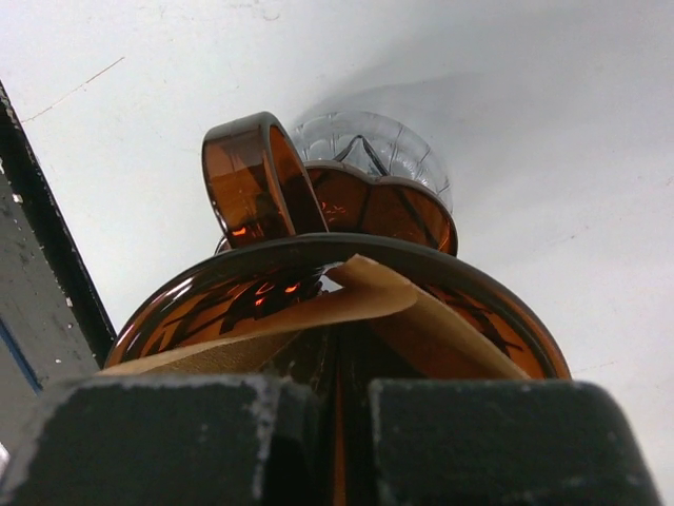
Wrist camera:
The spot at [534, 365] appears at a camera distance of 8.2 centimetres.
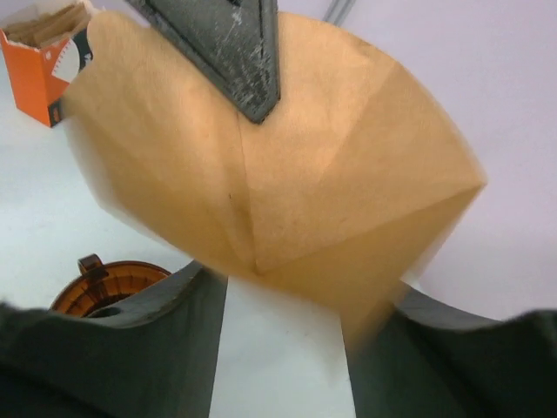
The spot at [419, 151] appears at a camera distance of 10.3 centimetres.
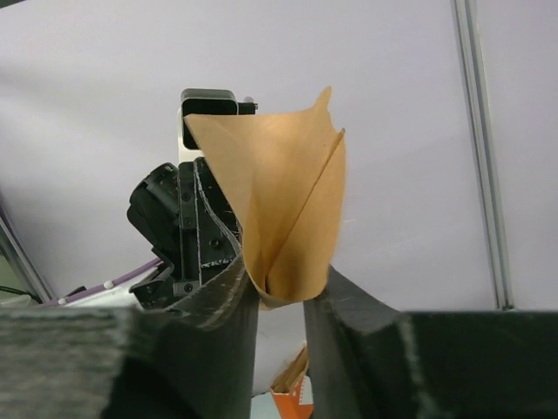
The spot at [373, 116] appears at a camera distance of 71.4 centimetres.
